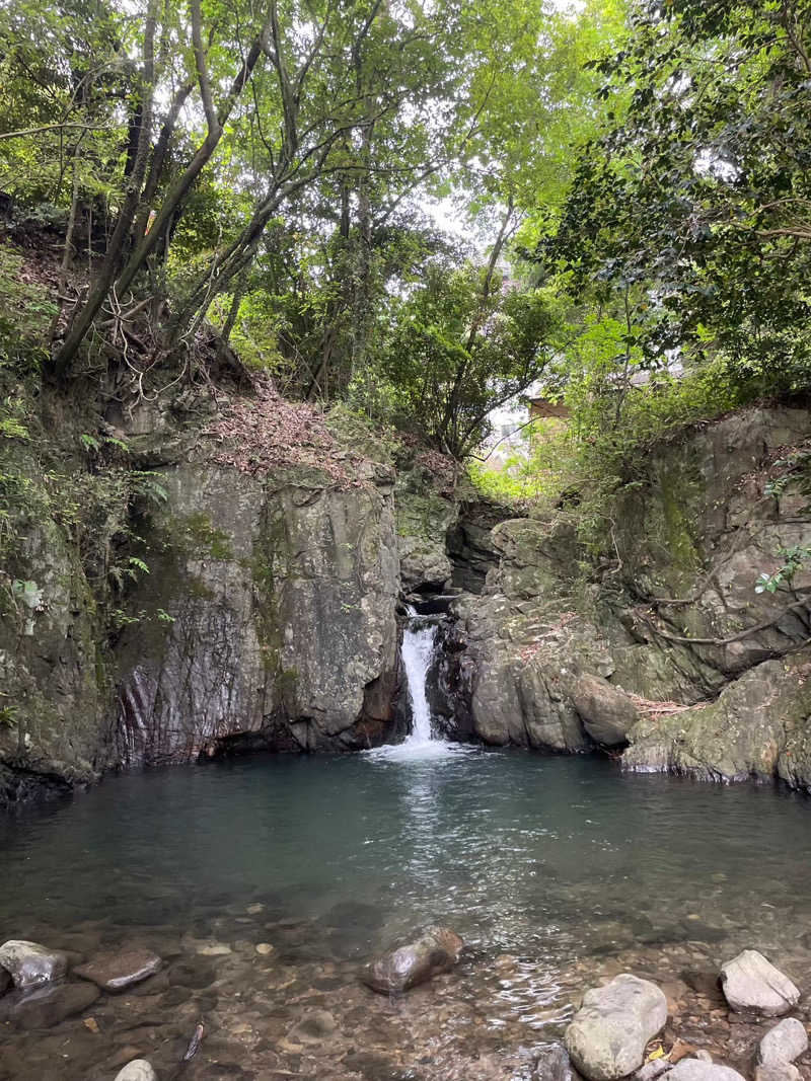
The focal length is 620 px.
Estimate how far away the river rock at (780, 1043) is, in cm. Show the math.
Endpoints: (760, 1040), (808, 1040)
True size ≈ 24.9 cm
Size in the image = 808 - 760 = 48 px
Distance from the camera = focal length * true size / size in the image = 620 * 24.9 / 48 = 321.6 cm
